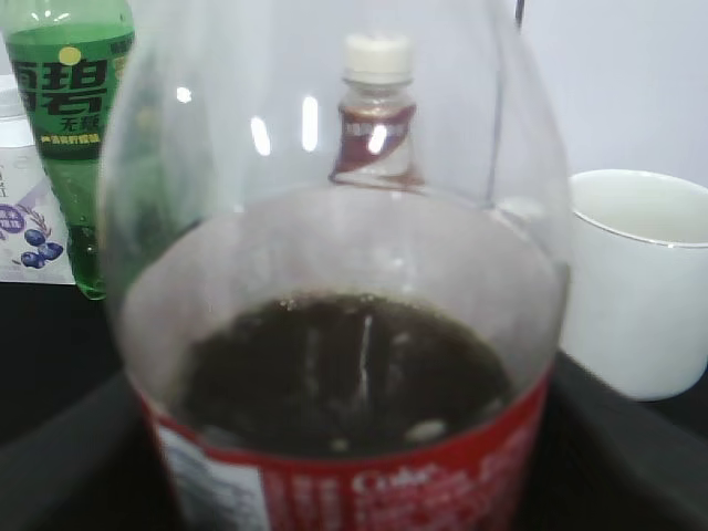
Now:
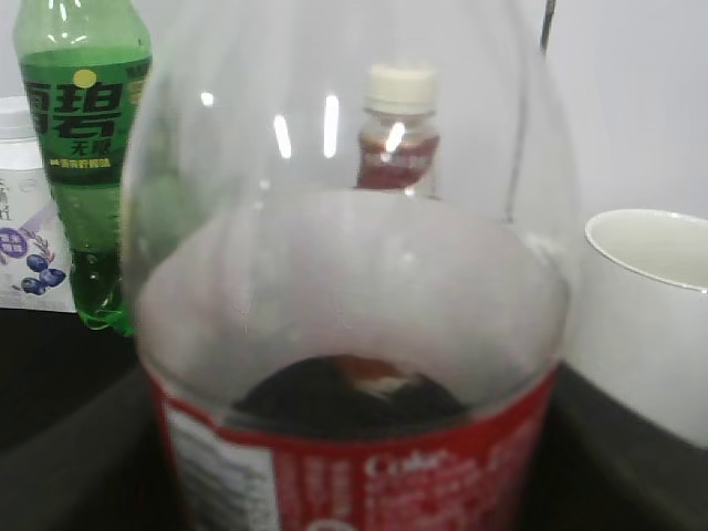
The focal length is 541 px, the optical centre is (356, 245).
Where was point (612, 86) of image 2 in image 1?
hidden
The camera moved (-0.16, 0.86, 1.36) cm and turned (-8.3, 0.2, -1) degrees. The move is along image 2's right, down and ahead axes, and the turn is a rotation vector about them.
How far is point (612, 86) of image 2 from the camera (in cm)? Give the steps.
Match in image 1: hidden, so can't triangulate
Depth ≈ 40.0 cm
